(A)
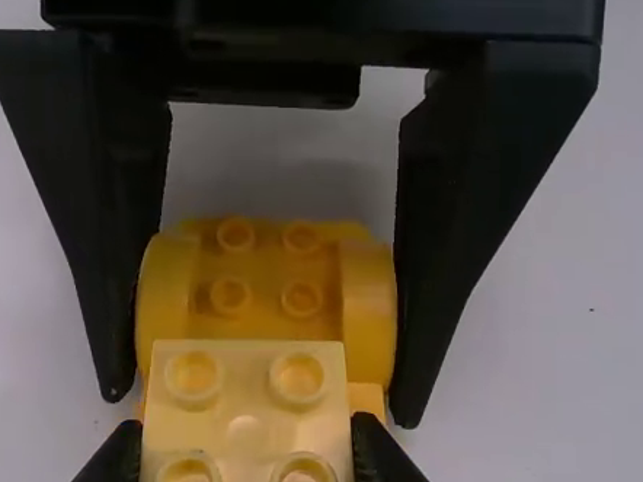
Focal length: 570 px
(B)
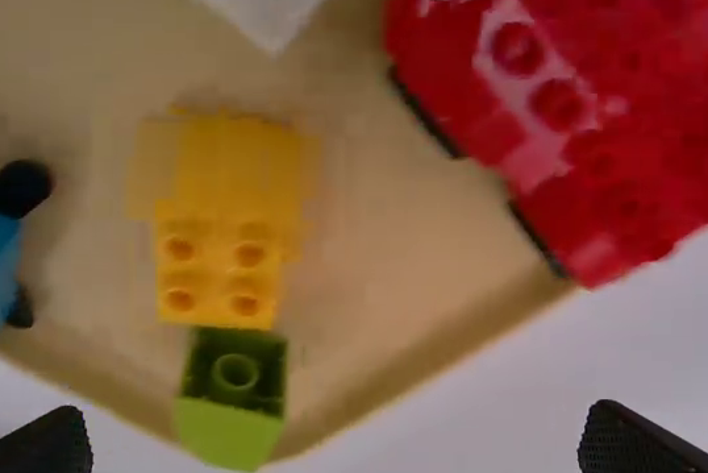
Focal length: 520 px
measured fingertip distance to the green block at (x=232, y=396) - 2.6 inches
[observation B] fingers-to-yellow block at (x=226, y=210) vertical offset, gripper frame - 1.0 inches up
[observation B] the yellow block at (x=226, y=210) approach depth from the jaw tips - 1.7 inches
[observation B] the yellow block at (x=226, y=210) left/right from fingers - 1.0 inches left
